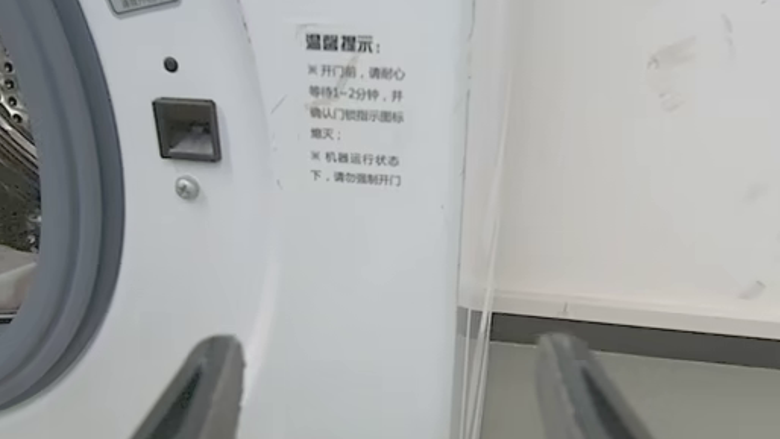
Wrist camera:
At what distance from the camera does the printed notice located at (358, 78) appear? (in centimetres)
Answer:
22.3 centimetres.
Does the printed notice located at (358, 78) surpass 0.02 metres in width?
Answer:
Yes.
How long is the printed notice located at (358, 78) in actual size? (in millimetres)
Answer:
51 millimetres.
